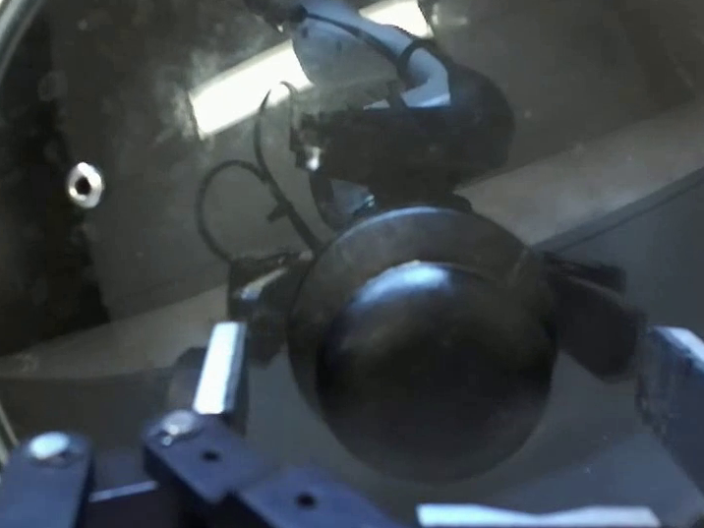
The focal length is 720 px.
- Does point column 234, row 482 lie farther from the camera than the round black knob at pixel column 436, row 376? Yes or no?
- no
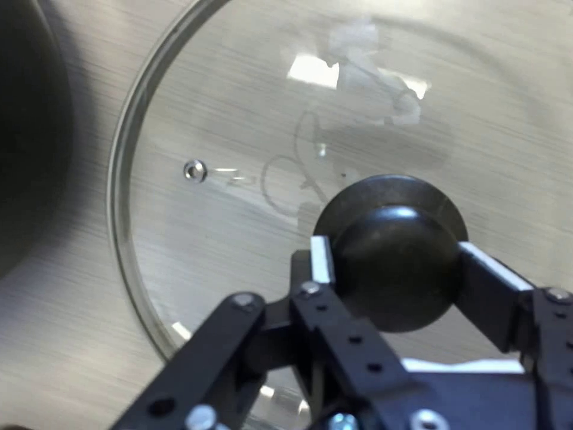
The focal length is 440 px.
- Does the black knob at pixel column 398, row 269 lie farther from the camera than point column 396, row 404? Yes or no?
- yes
